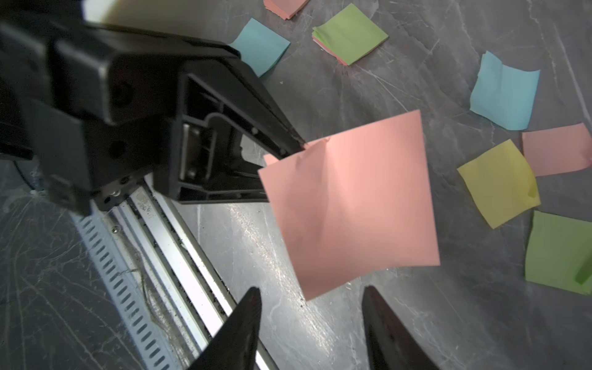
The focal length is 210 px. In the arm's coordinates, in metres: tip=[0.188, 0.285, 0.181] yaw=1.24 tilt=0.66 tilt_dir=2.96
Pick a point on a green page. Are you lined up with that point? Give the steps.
Green page: pixel (350, 35)
Going straight down, the gripper lands at: (308, 287)
Offset right in the picture ≈ 0.045 m
Offset up in the picture ≈ 0.273 m
Picture right, in the arm's axes = (cos(yaw), sin(yaw)) = (cos(1.24), sin(1.24)) = (0.325, 0.946)
Picture up, in the arm's axes = (-sin(yaw), cos(yaw)) = (-0.946, 0.325)
Move = offset right × picture right + offset up × picture up = 0.045 × (0.325, 0.946) + 0.273 × (-0.946, 0.325) = (-0.244, 0.131) m
Target = tip + move = (0.188, 0.285) + (-0.244, 0.131) = (-0.056, 0.416) m
Length of the move = √((-0.244)² + 0.131²) = 0.277 m
Lined up (within 0.02 m)? 0.277 ≥ 0.02, so no
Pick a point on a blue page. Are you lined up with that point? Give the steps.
Blue page: pixel (504, 91)
Going straight down, the gripper lands at: (308, 287)
Offset right in the picture ≈ 0.231 m
Offset up in the picture ≈ 0.183 m
Picture right, in the arm's axes = (cos(yaw), sin(yaw)) = (cos(1.24), sin(1.24)) = (0.325, 0.946)
Picture up, in the arm's axes = (-sin(yaw), cos(yaw)) = (-0.946, 0.325)
Move = offset right × picture right + offset up × picture up = 0.231 × (0.325, 0.946) + 0.183 × (-0.946, 0.325) = (-0.098, 0.278) m
Target = tip + move = (0.188, 0.285) + (-0.098, 0.278) = (0.090, 0.563) m
Length of the move = √((-0.098)² + 0.278²) = 0.295 m
Lined up (within 0.02 m)? 0.295 ≥ 0.02, so no
